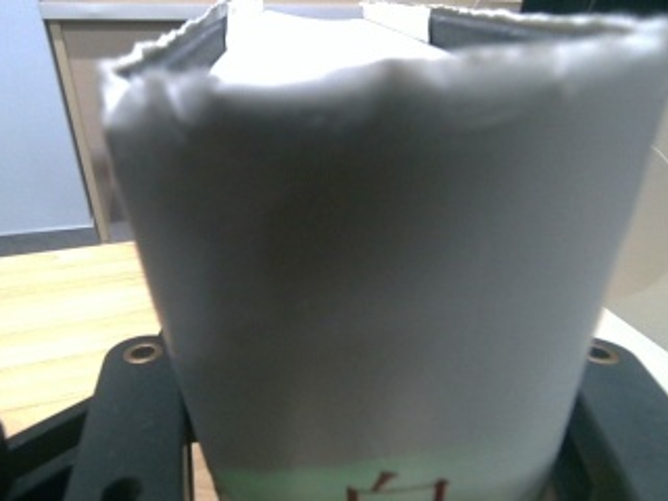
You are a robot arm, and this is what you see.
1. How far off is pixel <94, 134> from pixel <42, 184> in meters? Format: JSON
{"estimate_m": 0.22}
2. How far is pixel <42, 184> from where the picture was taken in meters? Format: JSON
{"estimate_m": 1.25}
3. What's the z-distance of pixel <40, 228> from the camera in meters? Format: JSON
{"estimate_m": 1.31}
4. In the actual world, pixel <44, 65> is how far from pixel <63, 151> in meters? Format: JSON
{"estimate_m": 0.23}
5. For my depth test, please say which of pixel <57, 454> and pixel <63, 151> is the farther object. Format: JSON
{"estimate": "pixel <63, 151>"}
